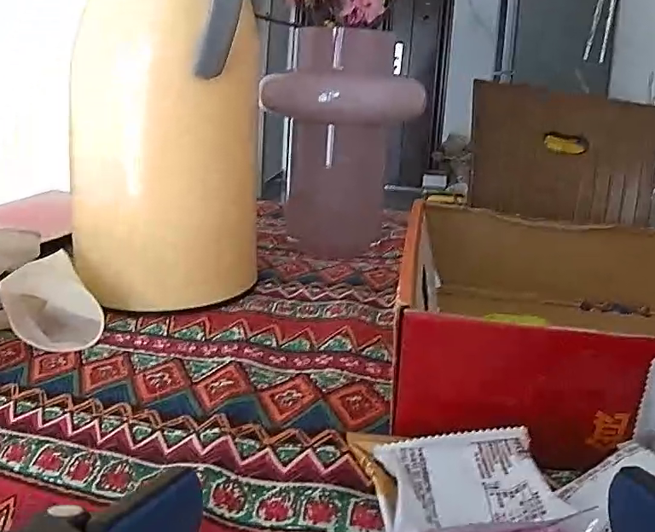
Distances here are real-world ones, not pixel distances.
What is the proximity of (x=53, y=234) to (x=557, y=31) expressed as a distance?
287.4 centimetres

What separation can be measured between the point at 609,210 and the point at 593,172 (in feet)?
0.28

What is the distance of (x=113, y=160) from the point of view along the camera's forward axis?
39.1 centimetres

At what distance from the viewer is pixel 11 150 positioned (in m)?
2.80

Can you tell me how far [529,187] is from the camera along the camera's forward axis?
122.2 cm

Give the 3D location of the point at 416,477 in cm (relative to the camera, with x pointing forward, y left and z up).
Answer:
(21.0, -3.0, -7.3)

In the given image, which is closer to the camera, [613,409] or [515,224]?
[613,409]

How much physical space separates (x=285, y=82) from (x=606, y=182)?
897 millimetres

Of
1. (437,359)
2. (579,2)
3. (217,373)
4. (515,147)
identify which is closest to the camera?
(437,359)

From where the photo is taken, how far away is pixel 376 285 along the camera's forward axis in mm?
493

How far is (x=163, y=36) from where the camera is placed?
0.37 m

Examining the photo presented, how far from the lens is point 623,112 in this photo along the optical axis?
116.4 centimetres

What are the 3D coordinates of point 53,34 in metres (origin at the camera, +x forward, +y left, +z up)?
(2.607, 1.278, 1.069)

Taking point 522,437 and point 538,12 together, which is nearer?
point 522,437

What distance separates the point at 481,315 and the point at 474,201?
0.85 meters

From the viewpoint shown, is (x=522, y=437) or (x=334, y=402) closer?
(x=522, y=437)

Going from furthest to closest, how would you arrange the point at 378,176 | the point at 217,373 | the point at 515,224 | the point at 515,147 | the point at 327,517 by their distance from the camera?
the point at 515,147
the point at 378,176
the point at 515,224
the point at 217,373
the point at 327,517

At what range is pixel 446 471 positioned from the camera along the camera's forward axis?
211 mm

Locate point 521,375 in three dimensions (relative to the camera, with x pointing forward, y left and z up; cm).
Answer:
(24.7, -7.8, -4.4)

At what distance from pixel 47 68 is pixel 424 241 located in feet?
9.14

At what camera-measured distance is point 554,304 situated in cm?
46.2

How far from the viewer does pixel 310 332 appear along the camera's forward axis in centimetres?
39.8

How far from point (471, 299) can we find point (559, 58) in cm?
281.8
